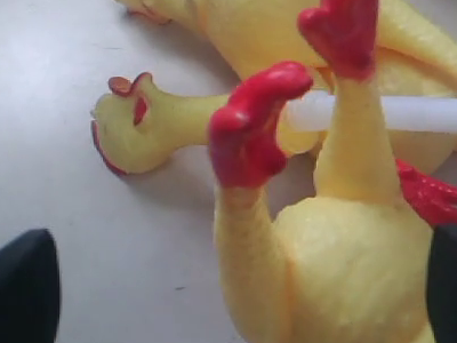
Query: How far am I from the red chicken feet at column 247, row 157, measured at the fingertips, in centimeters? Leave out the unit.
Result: 2.4
